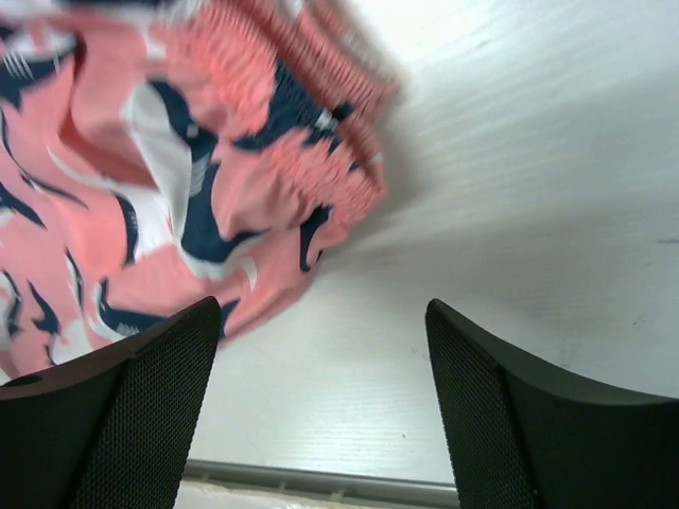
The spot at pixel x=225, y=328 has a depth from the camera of 242 mm.
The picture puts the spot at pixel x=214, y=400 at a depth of 306 mm.
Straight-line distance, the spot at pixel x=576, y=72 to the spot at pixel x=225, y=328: 208 mm.
